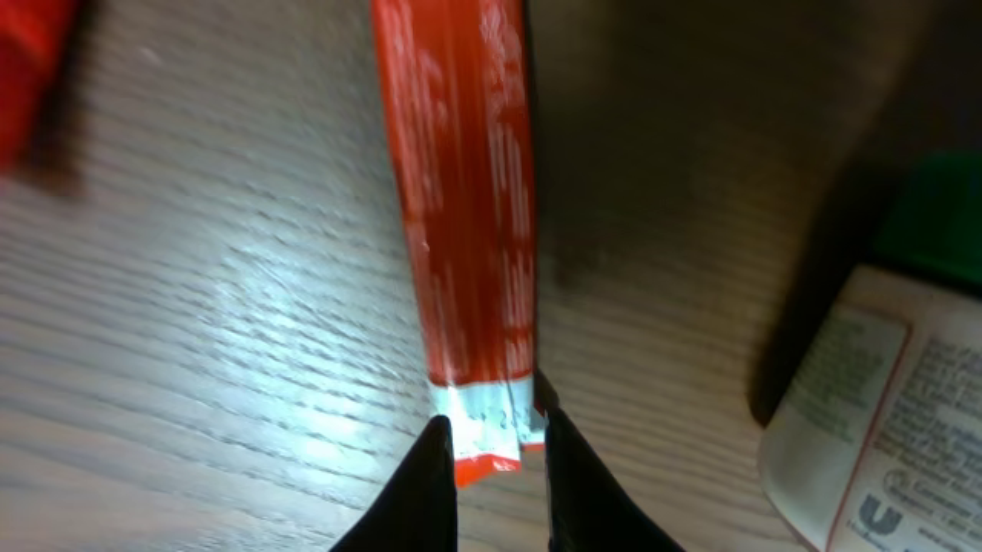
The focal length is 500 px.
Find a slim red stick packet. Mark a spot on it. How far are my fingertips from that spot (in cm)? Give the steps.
Where the fingertips would meet: pixel (485, 456), depth ≈ 9.5 cm
Slim red stick packet: pixel (448, 40), depth ≈ 9.6 cm
Ahead = object depth − fingertip depth = 9.6 − 9.5 = 0.1 cm
Right of the fingertips ≈ -0.7 cm
Down from the fingertips ≈ -8.0 cm
Straight-line distance = √(ahead² + right² + down²) = √(0.1² + (-0.7)² + (-8.0)²) = 8.0 cm
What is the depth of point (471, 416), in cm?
11.7
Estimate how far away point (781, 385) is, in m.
0.139
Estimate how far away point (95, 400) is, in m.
0.121
